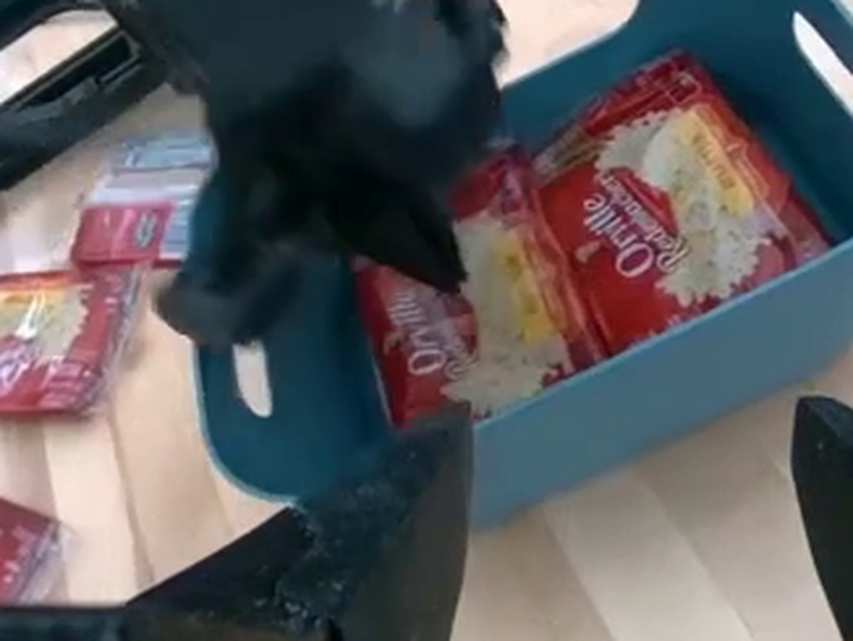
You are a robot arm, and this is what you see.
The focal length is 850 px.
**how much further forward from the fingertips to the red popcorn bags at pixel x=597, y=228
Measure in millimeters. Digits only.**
272

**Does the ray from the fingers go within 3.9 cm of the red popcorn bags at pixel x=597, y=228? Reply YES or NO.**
NO

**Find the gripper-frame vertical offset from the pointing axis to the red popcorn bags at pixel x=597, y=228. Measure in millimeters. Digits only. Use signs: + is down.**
54

